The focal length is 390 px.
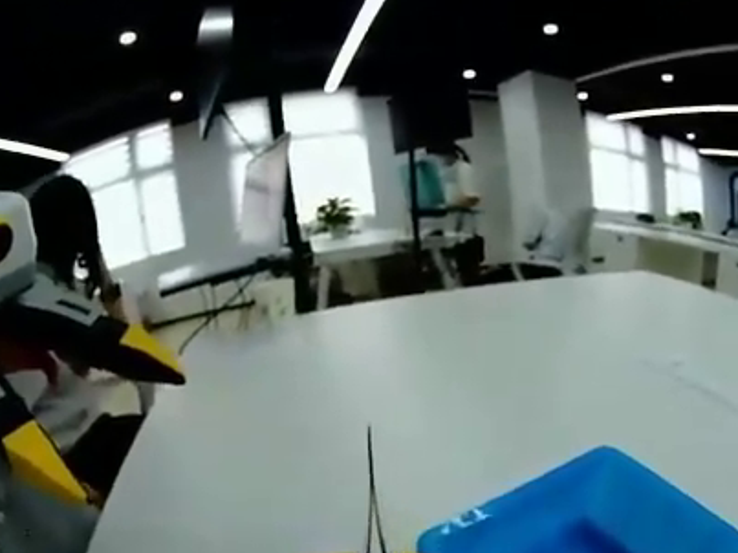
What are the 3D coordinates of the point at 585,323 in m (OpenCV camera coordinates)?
(0.321, 0.054, 0.512)

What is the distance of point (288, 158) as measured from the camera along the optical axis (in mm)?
719

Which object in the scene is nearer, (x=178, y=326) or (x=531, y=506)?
(x=531, y=506)

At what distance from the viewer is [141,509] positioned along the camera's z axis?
0.691 feet

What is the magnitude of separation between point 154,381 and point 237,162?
172.61 inches

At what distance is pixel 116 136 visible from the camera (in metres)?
3.729

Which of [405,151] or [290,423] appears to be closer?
[290,423]

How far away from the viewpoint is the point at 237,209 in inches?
164.81

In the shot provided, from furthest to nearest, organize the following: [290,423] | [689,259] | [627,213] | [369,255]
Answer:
[627,213], [689,259], [369,255], [290,423]

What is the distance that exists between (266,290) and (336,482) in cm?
40.9

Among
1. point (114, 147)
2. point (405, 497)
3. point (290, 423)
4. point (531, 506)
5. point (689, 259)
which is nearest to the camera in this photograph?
point (531, 506)

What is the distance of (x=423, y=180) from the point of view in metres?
1.821

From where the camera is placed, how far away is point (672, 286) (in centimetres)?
72.8

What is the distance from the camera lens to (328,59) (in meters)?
3.635

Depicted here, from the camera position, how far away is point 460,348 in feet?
1.506

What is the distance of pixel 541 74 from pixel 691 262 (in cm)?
236.7

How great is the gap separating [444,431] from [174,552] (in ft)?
0.722

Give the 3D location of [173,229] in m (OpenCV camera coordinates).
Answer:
(-2.207, -0.637, 4.040)

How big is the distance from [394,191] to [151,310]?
10.389 feet

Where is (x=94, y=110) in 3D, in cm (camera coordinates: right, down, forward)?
(-292.7, -205.6, 321.9)

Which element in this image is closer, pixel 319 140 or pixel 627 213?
pixel 319 140

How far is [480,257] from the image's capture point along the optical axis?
104.44 inches

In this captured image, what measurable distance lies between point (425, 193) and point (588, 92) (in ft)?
13.034
